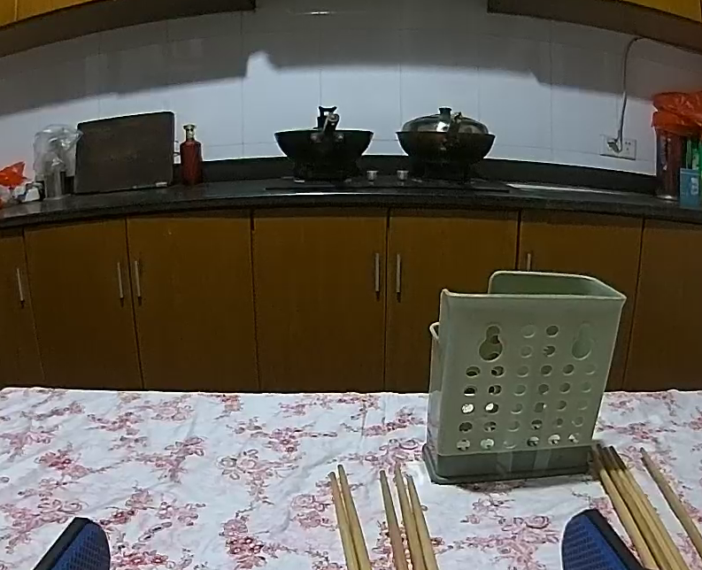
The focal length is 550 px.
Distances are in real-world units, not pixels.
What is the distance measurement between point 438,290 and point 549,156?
90.2cm

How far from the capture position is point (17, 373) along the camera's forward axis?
1631 mm

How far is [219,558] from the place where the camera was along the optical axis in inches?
11.64

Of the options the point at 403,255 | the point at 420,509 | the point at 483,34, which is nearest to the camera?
the point at 420,509

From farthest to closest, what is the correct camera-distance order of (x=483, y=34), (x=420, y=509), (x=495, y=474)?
(x=483, y=34), (x=495, y=474), (x=420, y=509)

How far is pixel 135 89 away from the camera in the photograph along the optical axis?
2.00 m

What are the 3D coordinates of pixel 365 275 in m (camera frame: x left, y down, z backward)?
(-0.041, -0.027, -1.573)

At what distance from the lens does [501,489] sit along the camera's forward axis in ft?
1.23

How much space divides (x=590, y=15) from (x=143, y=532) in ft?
7.24

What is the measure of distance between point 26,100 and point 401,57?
159.3 centimetres

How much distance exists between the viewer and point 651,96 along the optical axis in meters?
2.00

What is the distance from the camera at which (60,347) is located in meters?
1.61

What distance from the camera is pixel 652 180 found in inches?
81.00

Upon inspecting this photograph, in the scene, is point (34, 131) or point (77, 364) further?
point (34, 131)

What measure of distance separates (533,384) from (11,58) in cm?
253.9

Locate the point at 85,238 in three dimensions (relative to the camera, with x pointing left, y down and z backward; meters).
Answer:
(0.810, -0.163, -1.541)

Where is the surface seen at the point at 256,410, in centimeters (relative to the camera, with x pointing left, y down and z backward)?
(9.0, 11.7, -50.1)

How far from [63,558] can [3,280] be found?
72.47 inches

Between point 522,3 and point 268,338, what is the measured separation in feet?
5.05

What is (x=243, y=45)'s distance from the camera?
1977 millimetres

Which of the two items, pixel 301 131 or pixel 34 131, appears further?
pixel 34 131

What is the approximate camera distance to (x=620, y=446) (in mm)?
428

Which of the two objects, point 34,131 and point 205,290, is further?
point 34,131
